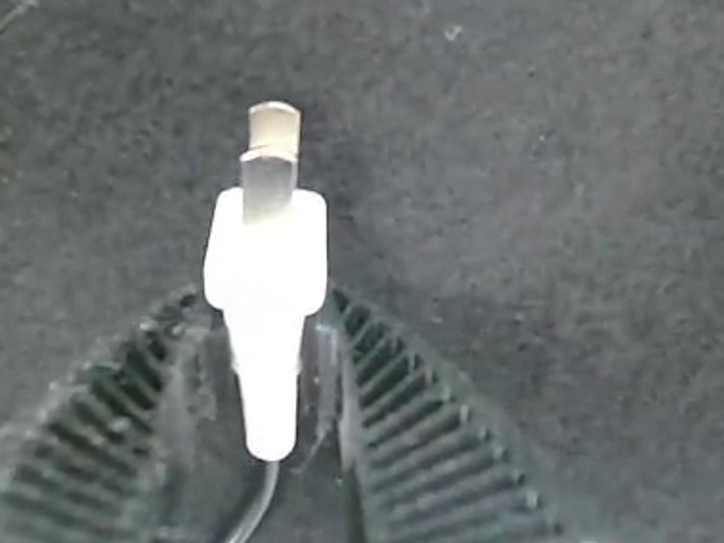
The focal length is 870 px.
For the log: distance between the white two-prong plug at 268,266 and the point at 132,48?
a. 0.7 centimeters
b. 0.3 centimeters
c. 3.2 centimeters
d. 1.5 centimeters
c. 3.2 centimeters
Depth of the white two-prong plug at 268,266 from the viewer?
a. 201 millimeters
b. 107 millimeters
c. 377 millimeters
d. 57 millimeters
b. 107 millimeters
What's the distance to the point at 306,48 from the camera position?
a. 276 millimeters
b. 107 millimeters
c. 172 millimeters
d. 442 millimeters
b. 107 millimeters
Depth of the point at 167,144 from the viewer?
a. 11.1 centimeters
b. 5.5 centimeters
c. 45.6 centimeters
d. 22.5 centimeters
a. 11.1 centimeters
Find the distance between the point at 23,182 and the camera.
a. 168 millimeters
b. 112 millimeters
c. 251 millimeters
b. 112 millimeters
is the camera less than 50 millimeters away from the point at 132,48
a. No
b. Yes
a. No
